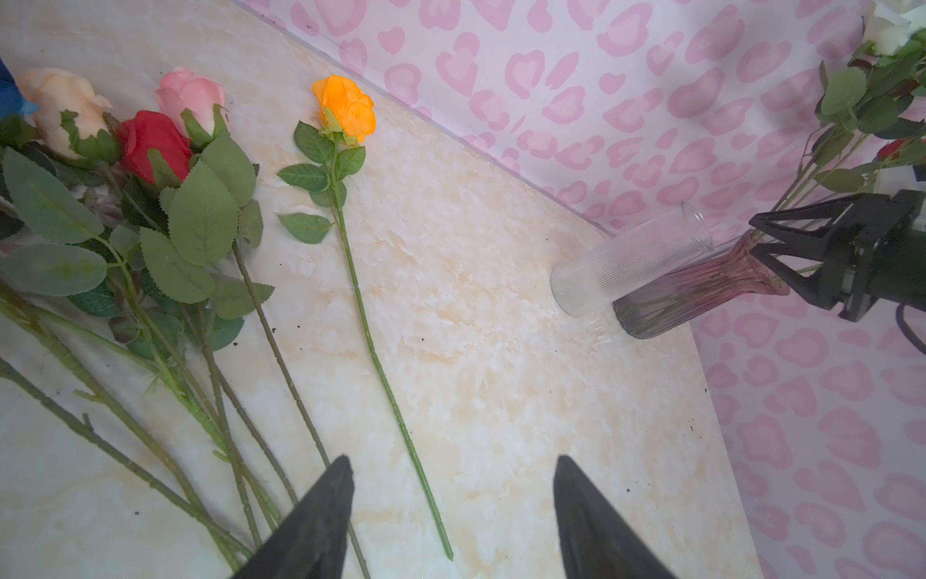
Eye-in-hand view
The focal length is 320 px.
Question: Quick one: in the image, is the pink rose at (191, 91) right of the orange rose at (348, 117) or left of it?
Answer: Left.

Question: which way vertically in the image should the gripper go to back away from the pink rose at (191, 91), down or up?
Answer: Down.

